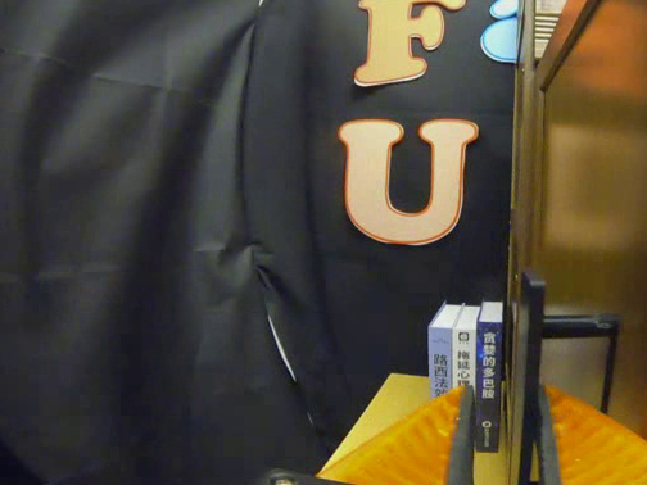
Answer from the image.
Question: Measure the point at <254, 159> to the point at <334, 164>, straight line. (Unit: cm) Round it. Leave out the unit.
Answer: 19

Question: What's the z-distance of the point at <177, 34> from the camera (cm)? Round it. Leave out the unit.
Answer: 75

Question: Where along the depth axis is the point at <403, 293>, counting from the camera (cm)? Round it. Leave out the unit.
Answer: 92

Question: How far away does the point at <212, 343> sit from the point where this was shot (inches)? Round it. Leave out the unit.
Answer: 34

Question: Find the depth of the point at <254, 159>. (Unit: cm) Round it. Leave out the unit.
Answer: 95

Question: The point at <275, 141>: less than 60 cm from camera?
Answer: no

